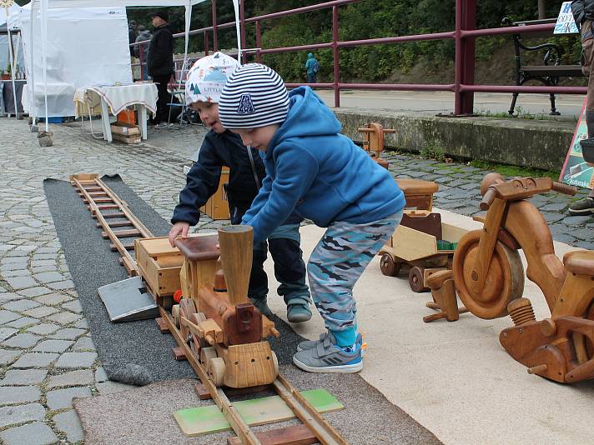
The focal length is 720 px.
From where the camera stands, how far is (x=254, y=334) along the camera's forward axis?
2868mm

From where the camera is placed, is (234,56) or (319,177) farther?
(234,56)

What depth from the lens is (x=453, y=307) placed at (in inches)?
142

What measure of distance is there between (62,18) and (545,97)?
10.6m

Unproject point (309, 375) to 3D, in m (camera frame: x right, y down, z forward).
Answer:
(0.05, 0.65, 3.06)

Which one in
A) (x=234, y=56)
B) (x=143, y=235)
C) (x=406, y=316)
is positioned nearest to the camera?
(x=406, y=316)

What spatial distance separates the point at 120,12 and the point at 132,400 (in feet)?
45.1

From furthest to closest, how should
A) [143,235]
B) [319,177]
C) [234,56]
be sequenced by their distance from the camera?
[234,56] → [143,235] → [319,177]

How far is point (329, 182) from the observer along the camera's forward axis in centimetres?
294

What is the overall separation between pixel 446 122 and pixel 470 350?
16.5 feet

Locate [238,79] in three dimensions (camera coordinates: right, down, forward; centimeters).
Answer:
(-23, -55, 280)

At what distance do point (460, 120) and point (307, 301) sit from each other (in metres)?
4.66

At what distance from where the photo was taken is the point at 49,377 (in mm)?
3104

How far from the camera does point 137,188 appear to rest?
7.86 metres

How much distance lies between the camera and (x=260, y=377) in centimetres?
283

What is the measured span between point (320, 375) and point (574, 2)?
161 inches

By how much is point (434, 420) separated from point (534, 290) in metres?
1.72

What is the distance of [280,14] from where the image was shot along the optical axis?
11069 mm

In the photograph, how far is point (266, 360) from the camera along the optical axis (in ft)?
9.36

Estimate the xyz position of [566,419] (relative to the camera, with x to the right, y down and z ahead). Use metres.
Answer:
(0.97, 0.71, 2.60)

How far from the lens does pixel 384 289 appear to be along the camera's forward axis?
4198mm

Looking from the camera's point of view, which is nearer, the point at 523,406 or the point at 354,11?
the point at 523,406

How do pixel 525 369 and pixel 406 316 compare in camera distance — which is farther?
pixel 406 316
